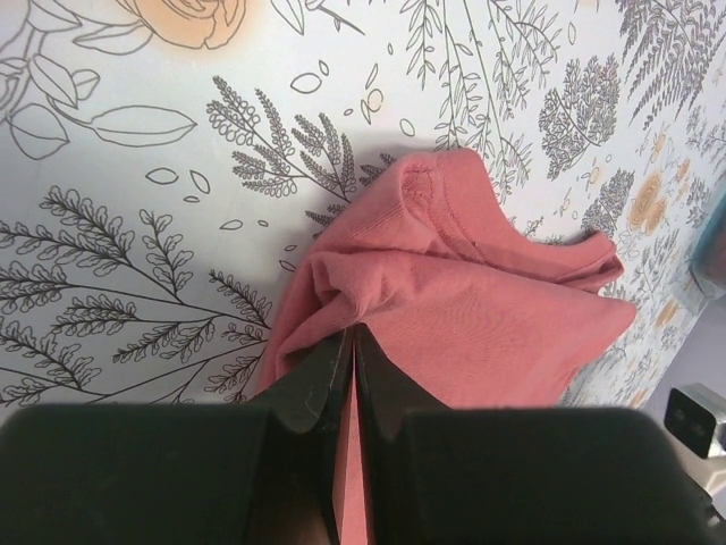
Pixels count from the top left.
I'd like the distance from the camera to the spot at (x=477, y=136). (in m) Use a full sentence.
The spot at (x=477, y=136) lies at roughly 0.161 m from the camera.

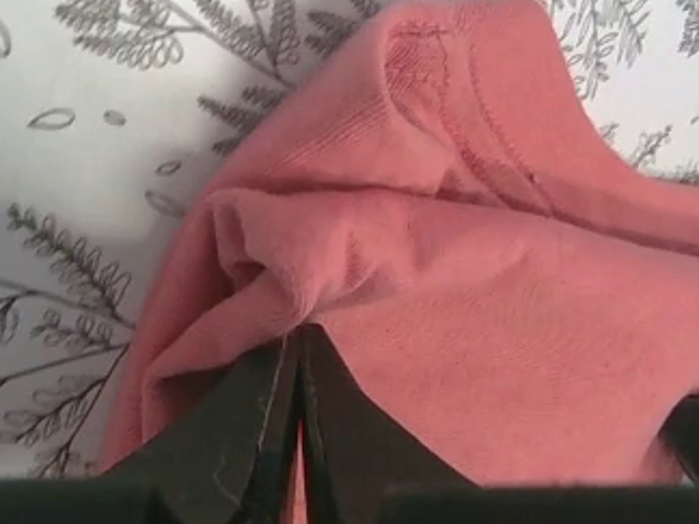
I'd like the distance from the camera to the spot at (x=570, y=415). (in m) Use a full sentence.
The spot at (x=570, y=415) lies at roughly 0.222 m from the camera.

